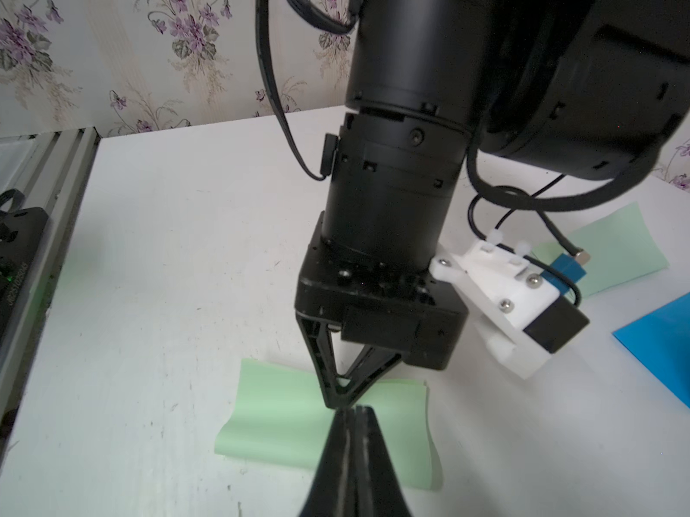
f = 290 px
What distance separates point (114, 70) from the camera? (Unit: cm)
42.3
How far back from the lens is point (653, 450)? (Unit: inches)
6.8
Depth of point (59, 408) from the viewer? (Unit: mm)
184
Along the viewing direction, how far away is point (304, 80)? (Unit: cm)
53.4
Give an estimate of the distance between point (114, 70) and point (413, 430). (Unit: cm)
57.2
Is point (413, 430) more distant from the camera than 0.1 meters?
Yes.
